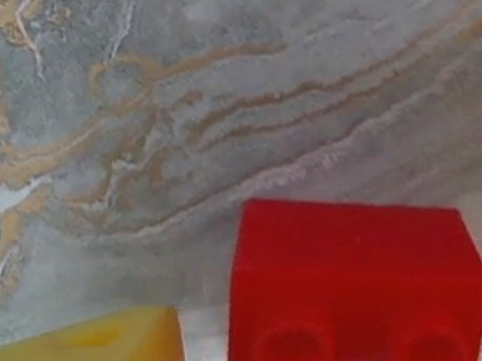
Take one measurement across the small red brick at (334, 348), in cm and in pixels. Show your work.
Physical size ≈ 3.1 cm
Edge pixels: (227, 344), (478, 354)
Size in pixels = √((478 - 227)² + (354 - 344)²) = 251 px
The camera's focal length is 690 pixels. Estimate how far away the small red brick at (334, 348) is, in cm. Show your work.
Distance = focal length × physical size / size in pixels = 690 × 3.1 / 251 = 8.5 cm
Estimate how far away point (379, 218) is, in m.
0.095
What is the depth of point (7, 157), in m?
0.094
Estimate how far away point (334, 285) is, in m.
0.081
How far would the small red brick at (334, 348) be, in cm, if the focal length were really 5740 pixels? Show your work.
Distance = focal length × physical size / size in pixels = 5740 × 3.1 / 251 = 70.9 cm
